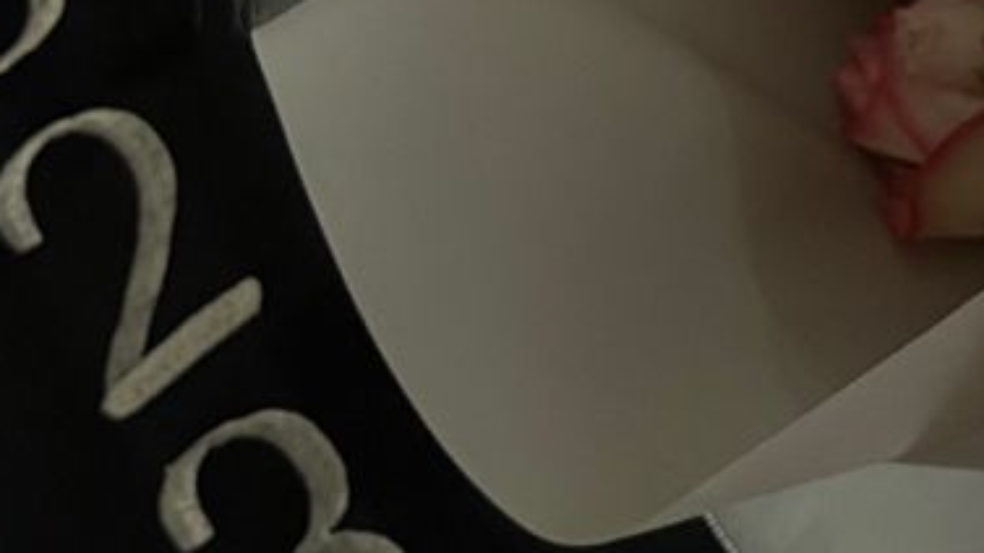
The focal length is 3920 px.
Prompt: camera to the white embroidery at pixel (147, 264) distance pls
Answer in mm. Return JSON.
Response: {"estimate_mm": 718}

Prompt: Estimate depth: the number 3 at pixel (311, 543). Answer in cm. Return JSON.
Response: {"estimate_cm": 70.0}

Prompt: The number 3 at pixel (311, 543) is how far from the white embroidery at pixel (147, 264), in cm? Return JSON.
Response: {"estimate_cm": 6.0}

